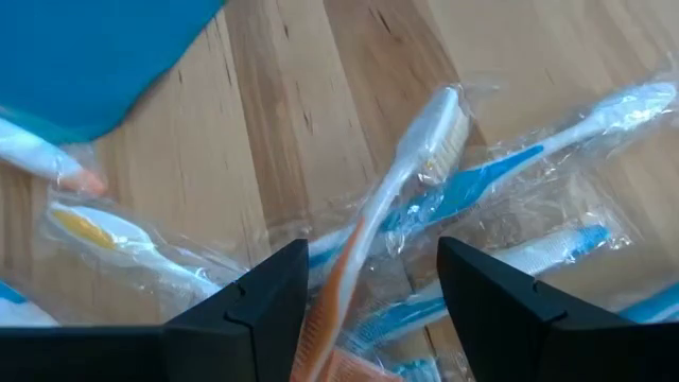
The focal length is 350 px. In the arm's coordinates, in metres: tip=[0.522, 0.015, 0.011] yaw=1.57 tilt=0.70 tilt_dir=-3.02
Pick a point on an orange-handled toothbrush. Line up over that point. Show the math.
Orange-handled toothbrush: at (398, 186)
Spot straight below the gripper: (379, 249)
Error right in the image ≈ 0.006 m
Error up in the image ≈ 0.017 m
Image right, in the arm's axes = (cos(yaw), sin(yaw)) = (cos(1.57), sin(1.57)) = (0.001, 1.000)
Image up, in the arm's axes = (-sin(yaw), cos(yaw)) = (-1.000, 0.001)
Move = error right * image right + error up * image up = 0.006 * (0.001, 1.000) + 0.017 * (-1.000, 0.001) = (-0.017, 0.006) m
New position = tip + move = (0.522, 0.015) + (-0.017, 0.006) = (0.505, 0.021) m
Distance to move = sqrt((-0.017)^2 + 0.006^2) = 0.018 m
Lined up before moving (within 0.02 m)? 0.018 < 0.02, so yes
